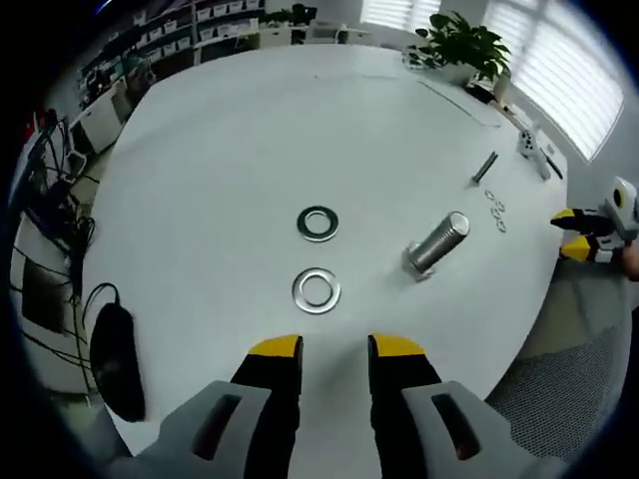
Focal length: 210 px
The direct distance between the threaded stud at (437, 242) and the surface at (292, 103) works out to three hundred fourteen millimetres.
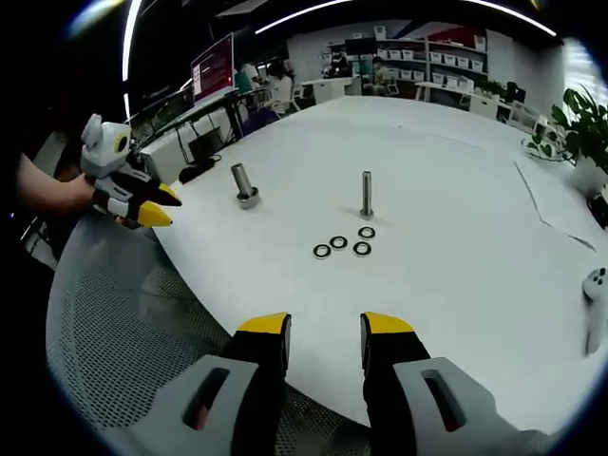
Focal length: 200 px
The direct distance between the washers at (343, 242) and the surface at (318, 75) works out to five thousand five hundred forty-nine millimetres.
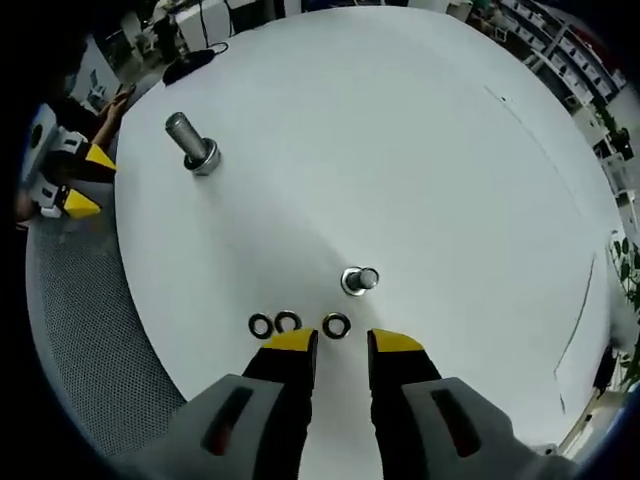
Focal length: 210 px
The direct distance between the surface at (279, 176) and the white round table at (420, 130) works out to one hundred forty-six millimetres.
